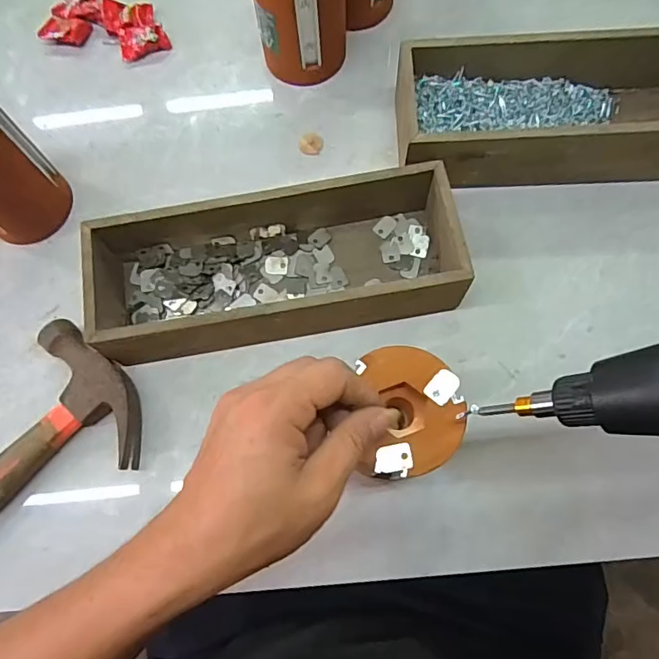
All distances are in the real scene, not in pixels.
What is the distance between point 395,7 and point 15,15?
0.391 meters

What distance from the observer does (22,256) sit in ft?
1.498

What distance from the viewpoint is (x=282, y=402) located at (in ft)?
0.761

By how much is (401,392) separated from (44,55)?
1.635ft

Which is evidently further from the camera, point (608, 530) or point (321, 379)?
point (608, 530)

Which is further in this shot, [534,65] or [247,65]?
[247,65]

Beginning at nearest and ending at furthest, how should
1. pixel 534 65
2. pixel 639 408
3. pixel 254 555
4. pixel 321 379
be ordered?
pixel 639 408
pixel 254 555
pixel 321 379
pixel 534 65

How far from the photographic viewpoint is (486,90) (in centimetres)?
46.0

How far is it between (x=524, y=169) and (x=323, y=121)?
188mm

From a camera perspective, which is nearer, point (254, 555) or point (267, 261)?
point (254, 555)

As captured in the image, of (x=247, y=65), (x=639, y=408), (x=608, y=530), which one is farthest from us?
(x=247, y=65)

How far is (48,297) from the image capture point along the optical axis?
1.471 ft

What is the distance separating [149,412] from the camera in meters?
0.407

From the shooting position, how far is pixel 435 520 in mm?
370

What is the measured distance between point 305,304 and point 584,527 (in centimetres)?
26.0

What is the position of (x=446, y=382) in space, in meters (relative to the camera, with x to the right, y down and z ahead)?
(0.070, 0.033, 0.300)

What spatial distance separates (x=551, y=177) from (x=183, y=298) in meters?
0.327

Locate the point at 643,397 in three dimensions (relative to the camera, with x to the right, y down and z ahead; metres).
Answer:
(0.123, 0.027, 0.195)

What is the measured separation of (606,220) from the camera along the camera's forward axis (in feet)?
1.455

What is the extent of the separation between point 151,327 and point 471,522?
27.4cm

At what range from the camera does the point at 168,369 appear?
414mm

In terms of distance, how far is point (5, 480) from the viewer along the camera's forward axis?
373 mm

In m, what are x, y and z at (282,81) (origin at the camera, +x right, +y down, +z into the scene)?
(-0.045, -0.237, 0.507)
